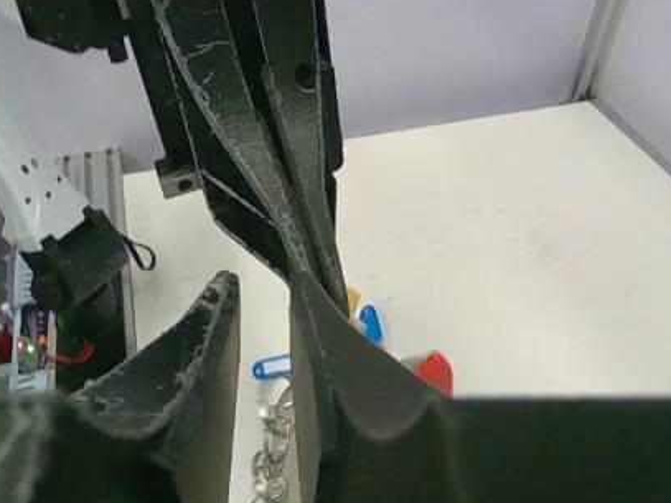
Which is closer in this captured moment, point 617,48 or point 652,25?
point 652,25

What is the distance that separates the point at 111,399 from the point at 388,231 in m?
0.711

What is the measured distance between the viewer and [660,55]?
883mm

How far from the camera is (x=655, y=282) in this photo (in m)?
0.738

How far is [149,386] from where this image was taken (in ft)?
0.265

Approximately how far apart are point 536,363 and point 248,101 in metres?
0.526

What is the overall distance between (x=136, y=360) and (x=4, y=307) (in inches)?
26.15

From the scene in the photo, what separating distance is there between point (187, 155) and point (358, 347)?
17.2cm

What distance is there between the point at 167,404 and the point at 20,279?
2.337 feet

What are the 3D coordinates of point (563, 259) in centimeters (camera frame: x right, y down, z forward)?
(25.6, 0.8, 75.7)

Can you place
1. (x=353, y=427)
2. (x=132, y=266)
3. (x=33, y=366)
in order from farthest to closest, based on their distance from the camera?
(x=132, y=266) > (x=33, y=366) > (x=353, y=427)

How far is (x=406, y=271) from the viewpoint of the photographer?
0.735 metres

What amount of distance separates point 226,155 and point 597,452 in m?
0.210

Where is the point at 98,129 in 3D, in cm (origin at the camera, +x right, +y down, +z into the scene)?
(-32.8, -16.8, 84.9)

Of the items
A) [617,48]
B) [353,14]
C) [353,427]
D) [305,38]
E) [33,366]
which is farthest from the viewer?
[617,48]

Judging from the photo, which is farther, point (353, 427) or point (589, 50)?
point (589, 50)

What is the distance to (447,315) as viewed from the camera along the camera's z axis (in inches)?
27.30

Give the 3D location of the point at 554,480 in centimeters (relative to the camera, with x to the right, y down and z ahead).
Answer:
(1.1, 1.1, 3.4)

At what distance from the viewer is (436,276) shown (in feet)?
2.397

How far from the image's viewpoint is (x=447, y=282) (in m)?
0.725

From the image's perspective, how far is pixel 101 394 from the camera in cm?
7.7

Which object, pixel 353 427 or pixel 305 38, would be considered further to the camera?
pixel 305 38

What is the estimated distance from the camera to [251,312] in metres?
0.683
